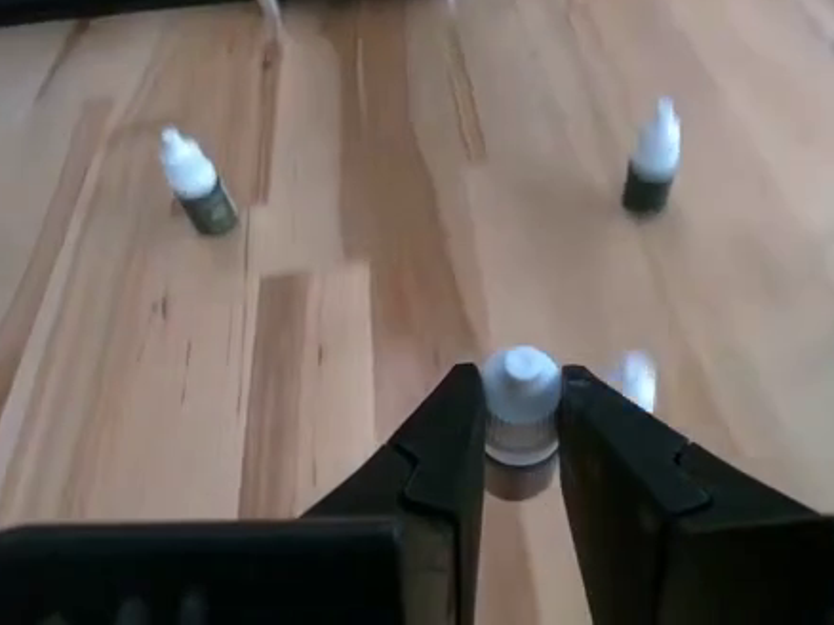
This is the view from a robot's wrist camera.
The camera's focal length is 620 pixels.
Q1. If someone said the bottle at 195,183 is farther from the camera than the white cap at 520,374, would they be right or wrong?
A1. right

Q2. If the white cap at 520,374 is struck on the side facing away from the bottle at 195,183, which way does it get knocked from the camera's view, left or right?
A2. left

